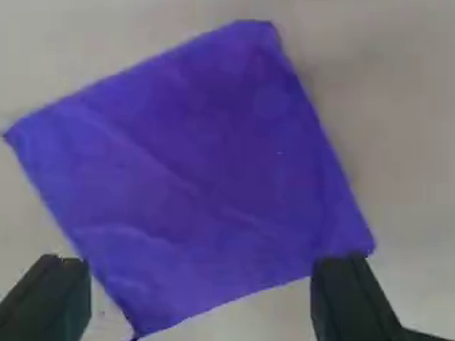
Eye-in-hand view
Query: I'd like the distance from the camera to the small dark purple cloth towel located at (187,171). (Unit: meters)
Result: 0.518
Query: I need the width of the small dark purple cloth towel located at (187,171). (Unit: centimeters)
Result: 28.7
